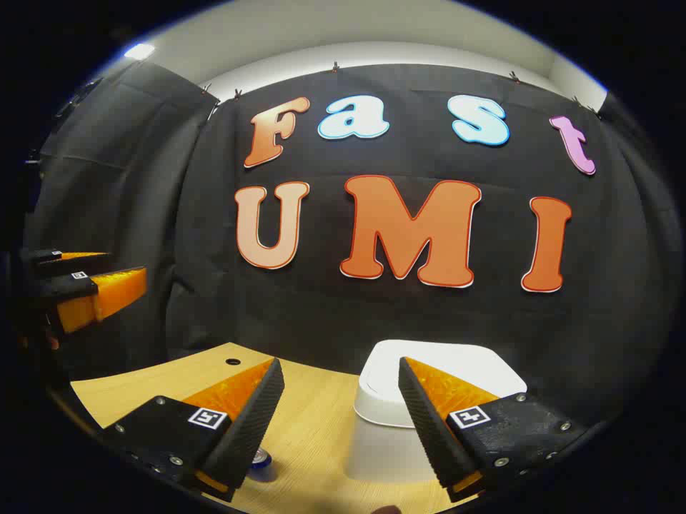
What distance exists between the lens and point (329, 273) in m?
0.633

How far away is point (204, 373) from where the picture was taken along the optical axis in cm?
54.1

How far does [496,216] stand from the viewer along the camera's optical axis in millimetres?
491

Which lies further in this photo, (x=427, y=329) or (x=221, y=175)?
(x=221, y=175)

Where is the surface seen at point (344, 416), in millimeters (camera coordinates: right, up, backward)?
(5, -421, -410)

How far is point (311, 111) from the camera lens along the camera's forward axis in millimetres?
638

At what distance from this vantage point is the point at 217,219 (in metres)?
0.722

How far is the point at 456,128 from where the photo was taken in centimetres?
50.4

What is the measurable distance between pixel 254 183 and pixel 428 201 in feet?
1.850

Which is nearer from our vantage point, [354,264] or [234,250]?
[354,264]

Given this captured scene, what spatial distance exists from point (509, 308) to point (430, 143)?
0.563 m

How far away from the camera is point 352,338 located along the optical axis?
631 millimetres

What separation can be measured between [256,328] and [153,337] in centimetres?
43.6

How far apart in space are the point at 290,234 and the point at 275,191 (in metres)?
0.171

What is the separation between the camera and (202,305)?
701mm

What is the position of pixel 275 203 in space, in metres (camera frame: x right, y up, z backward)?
(-0.211, 0.193, -0.679)
